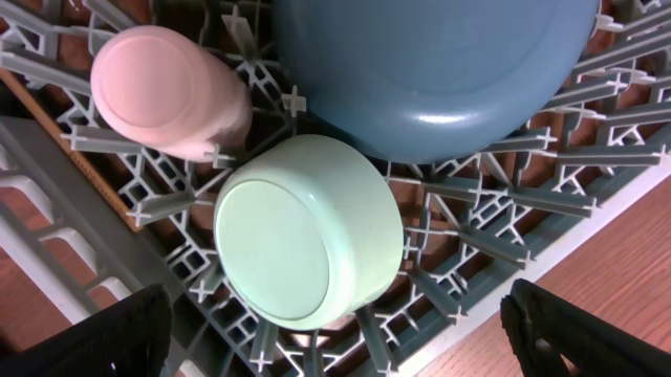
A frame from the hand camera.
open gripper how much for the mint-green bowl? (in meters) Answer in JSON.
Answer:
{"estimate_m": 0.108}
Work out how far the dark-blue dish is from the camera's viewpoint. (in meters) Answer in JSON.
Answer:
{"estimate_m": 0.185}
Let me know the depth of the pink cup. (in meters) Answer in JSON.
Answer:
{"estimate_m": 0.162}
